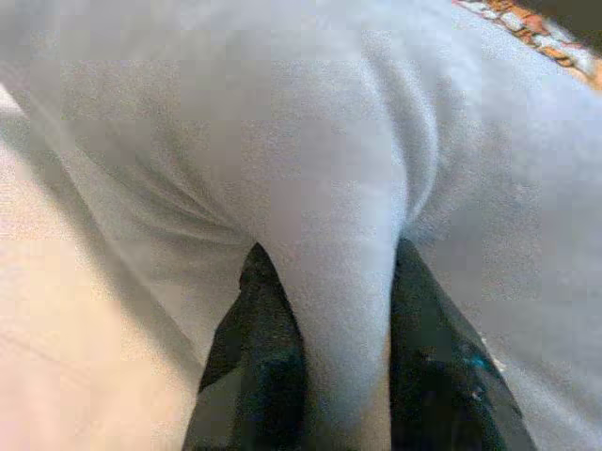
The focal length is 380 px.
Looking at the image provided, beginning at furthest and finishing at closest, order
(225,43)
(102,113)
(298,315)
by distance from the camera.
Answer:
(102,113) > (225,43) > (298,315)

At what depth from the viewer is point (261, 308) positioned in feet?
0.206

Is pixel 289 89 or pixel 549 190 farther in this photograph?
pixel 549 190

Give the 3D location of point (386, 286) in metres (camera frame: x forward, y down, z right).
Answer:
(0.065, 0.010, 0.013)

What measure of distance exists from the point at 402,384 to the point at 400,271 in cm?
1.9

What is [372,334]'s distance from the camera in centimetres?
6.2

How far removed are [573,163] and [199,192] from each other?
8.9 centimetres

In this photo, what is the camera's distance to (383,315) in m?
0.064

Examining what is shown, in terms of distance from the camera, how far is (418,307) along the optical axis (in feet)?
0.205

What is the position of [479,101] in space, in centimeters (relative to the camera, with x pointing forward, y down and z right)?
(8.8, -3.0, 4.0)

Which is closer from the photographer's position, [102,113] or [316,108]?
[316,108]

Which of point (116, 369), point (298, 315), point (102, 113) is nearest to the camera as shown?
point (298, 315)

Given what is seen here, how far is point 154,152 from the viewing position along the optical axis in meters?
0.103

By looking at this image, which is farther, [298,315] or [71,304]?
[71,304]

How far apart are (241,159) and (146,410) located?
0.181 metres

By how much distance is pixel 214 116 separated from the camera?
80 millimetres

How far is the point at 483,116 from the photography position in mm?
88

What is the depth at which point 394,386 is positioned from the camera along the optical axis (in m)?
0.062

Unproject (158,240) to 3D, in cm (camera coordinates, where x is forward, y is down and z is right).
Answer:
(12.2, 0.3, -4.7)

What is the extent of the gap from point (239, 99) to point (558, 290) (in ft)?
0.293

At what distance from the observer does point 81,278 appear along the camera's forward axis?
0.773 ft

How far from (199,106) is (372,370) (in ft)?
0.212
